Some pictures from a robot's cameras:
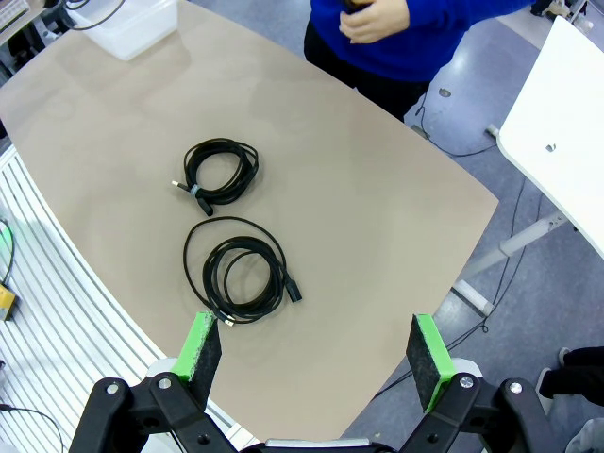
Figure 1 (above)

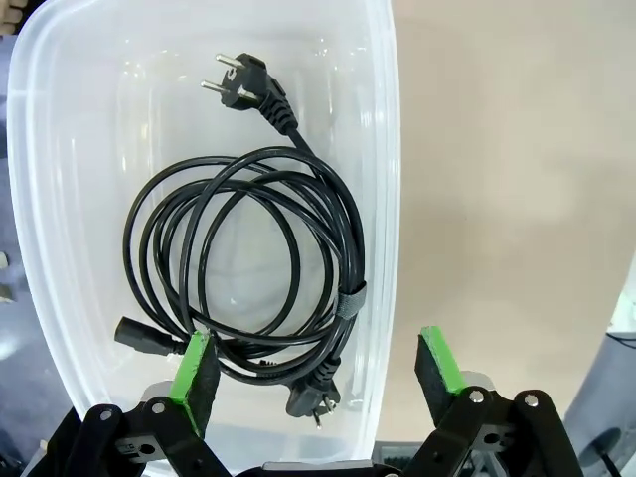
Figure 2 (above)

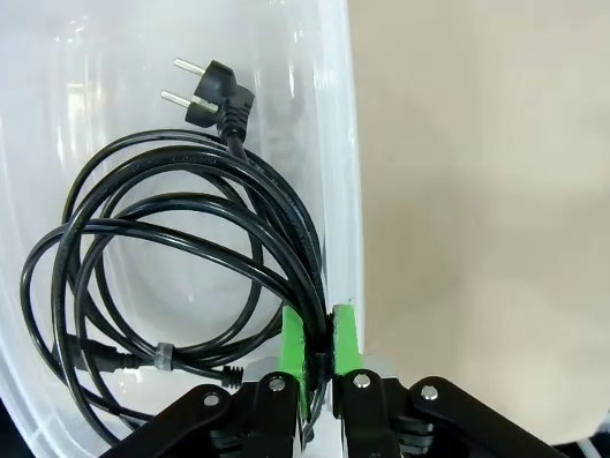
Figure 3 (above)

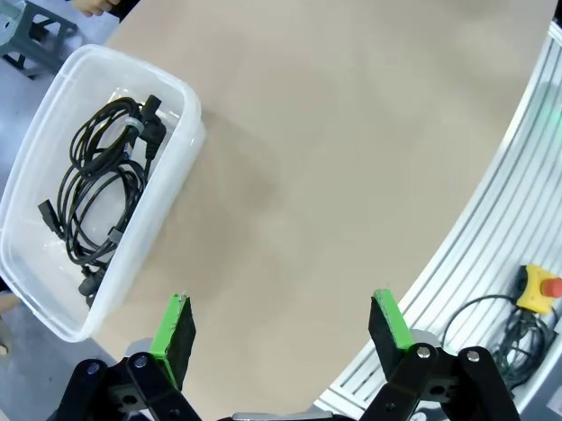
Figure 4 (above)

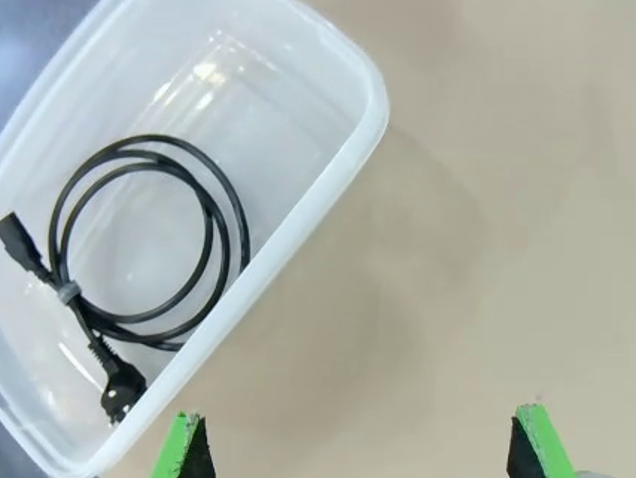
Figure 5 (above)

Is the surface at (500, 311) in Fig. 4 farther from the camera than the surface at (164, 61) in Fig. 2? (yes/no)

Yes.

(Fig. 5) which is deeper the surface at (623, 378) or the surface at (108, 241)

surface at (108, 241)

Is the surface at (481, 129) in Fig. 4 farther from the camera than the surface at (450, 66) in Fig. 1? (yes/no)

No.

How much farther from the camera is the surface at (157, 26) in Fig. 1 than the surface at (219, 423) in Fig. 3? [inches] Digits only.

22.0

